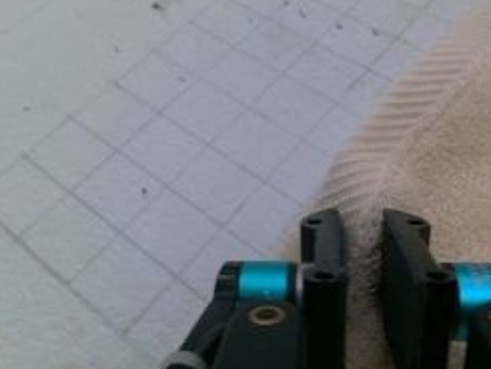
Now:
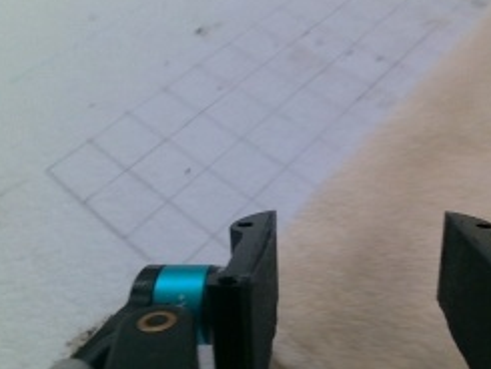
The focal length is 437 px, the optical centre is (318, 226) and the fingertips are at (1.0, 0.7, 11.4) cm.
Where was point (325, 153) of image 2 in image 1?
[312, 159]
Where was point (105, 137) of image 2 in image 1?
[43, 150]
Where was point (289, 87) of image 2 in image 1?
[266, 74]
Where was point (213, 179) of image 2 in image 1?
[175, 201]
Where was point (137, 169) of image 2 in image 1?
[82, 191]
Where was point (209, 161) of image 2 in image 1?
[170, 177]
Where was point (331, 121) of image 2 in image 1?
[319, 117]
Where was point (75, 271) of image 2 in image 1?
[7, 331]
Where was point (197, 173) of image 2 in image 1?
[155, 193]
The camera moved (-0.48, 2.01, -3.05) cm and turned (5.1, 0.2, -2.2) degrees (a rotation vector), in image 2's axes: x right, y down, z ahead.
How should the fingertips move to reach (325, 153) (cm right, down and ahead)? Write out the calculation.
Same point in image 1: (312, 159)
Lens distortion: small
Without the rotation = (312, 159) rotated by (-5.1, -0.2, 2.2) degrees = (312, 198)
Disparity in y = 198 - 153 = 45 px
Pixels from centre = 198 - 226 = -28 px
Depth = (focal length × move down - pixels from centre × move ahead) / disparity = (437 × 2.01 - (-28) × (-3.05)) / 45 = (878.37 - 85.4) / 45 = 792.97 / 45 = 17.6 cm
Right of the camera = (x - centre x) × depth / focal length = (325 - 318) × 17.6 / 437 = 0.3 cm
Down from the camera = (y - centre y) × depth / focal length = (153 - 226) × 17.6 / 437 = -2.9 cm
From the fingertips = (right, down, depth) - fingertips = (0.3, -2.9, 17.6) - (1.0, 0.7, 11.4) = (-0.7, -3.6, 6.2) cm
If I closed now, would that point be between the fingertips? no
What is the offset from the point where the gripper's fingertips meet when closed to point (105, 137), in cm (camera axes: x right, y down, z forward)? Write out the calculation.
Same point in image 1: (43, 150)
Lens distortion: small
Without the rotation = (43, 150) rotated by (-5.1, -0.2, 2.2) degrees = (47, 179)
Disparity in x = 47 - 105 = -58 px
Pixels from centre = 47 - 318 = -271 px
Depth = (focal length × move right - pixels from centre × move ahead) / disparity = (437 × (-0.48) - (-271) × (-3.05)) / (-58) = (-209.76 - 826.55) / (-58) = -1036.31 / (-58) = 17.9 cm
Right of the camera = (x - centre x) × depth / focal length = (105 - 318) × 17.9 / 437 = -8.7 cm
Down from the camera = (y - centre y) × depth / focal length = (137 - 226) × 17.9 / 437 = -3.6 cm
From the fingertips = (right, down, depth) - fingertips = (-8.7, -3.6, 17.9) - (1.0, 0.7, 11.4) = (-9.7, -4.3, 6.5) cm
If I closed now, would that point be between the fingertips? no
